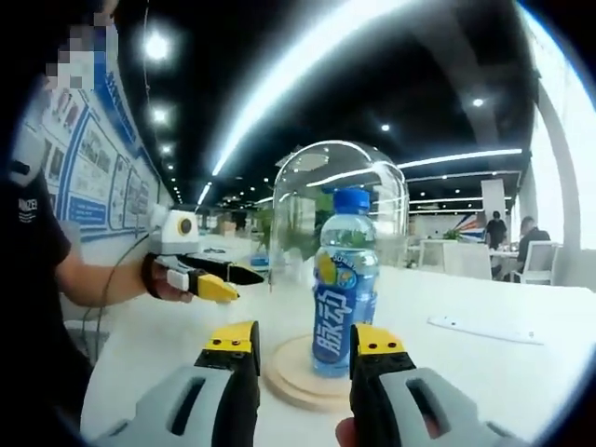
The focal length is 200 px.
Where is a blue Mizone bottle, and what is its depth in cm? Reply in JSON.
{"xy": [346, 263], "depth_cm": 17.2}
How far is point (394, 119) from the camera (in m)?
2.44
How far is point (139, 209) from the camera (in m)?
2.98
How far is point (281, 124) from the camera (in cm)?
290.1
